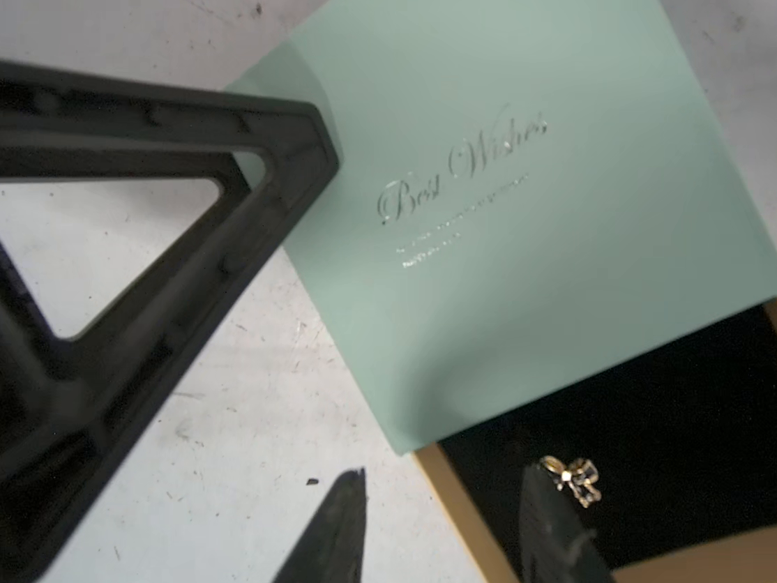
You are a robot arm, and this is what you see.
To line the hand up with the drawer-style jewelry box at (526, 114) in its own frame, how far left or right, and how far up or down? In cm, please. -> 1.5 cm to the right, 6.5 cm up
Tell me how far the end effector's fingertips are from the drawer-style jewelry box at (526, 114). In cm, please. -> 7.4 cm
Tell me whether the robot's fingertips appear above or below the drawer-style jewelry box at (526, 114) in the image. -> below
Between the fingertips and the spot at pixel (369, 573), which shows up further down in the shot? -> the spot at pixel (369, 573)
